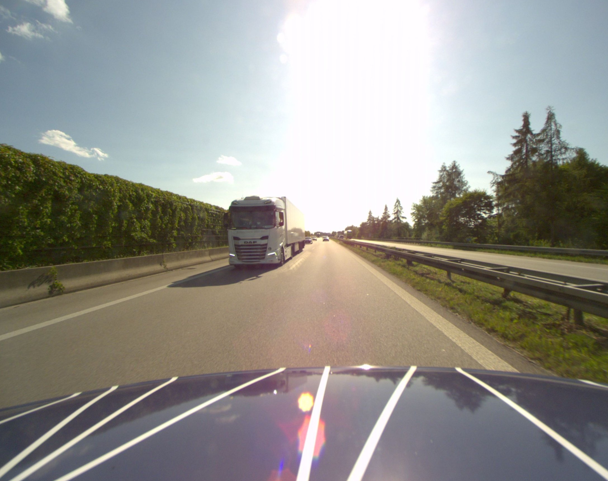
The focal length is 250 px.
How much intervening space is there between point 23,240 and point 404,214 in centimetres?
7103

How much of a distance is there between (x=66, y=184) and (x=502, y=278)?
17.6 meters

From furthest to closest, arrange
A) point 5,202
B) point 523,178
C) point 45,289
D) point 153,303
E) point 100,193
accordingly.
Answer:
point 523,178 > point 100,193 > point 5,202 > point 45,289 > point 153,303

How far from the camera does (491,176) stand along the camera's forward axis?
28.1m

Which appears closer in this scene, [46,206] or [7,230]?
[7,230]

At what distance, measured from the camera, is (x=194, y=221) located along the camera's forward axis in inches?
769

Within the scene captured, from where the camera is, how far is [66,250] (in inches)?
417

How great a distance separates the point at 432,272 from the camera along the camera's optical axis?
25.6 feet

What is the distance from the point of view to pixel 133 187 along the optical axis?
45.0 feet

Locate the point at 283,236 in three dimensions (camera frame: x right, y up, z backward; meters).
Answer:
(-1.06, 0.24, -14.21)

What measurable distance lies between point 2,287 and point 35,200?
139 inches

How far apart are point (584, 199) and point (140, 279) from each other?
3066 cm

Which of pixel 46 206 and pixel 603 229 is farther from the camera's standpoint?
pixel 603 229

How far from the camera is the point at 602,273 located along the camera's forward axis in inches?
464

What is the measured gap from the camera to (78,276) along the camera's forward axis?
360 inches

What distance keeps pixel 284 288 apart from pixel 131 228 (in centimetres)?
962

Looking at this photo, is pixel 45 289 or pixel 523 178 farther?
pixel 523 178

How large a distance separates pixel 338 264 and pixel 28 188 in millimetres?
13535

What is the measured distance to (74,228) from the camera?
34.8ft

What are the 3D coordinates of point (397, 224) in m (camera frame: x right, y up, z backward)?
(27.99, 4.73, -72.92)

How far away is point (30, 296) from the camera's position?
7.73m

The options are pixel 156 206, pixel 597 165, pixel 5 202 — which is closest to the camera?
pixel 5 202

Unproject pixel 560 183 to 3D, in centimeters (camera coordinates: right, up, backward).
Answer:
(2224, 489, -1992)
